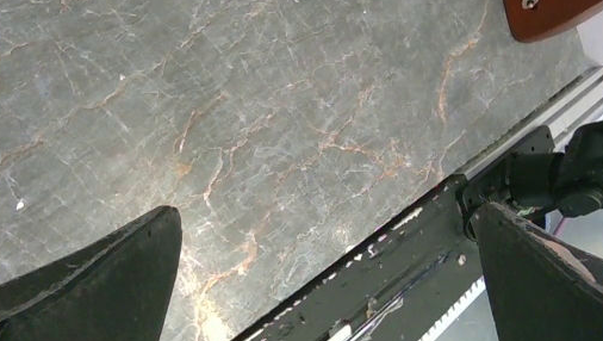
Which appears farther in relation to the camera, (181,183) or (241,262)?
(241,262)

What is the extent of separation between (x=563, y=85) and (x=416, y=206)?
335 millimetres

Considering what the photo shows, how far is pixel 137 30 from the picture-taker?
374mm

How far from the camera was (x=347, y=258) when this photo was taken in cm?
47.3

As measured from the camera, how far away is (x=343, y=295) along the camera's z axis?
1.526ft

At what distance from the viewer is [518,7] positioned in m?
0.608

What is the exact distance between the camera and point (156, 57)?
1.250 ft

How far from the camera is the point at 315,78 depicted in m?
0.459

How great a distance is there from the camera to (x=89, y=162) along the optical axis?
0.354 metres

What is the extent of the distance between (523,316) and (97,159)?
31.1 centimetres

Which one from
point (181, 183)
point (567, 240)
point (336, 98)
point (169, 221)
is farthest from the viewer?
point (567, 240)

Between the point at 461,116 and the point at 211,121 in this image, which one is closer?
the point at 211,121

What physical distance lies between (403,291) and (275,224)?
15.8 cm

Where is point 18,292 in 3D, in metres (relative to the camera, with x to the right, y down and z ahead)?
(-0.047, 0.020, 0.089)

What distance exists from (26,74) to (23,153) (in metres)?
0.050

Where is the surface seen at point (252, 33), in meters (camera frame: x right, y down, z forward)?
(-0.040, -0.113, 0.424)

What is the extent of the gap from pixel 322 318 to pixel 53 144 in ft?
0.835

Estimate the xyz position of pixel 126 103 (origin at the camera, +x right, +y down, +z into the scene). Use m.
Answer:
(-0.122, -0.048, 0.368)

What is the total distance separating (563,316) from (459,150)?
491mm

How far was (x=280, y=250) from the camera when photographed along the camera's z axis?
1.419 feet

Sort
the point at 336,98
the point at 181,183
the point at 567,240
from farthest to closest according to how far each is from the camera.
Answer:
the point at 567,240, the point at 336,98, the point at 181,183

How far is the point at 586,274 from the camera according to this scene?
3.49 inches

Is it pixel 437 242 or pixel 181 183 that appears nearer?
pixel 181 183
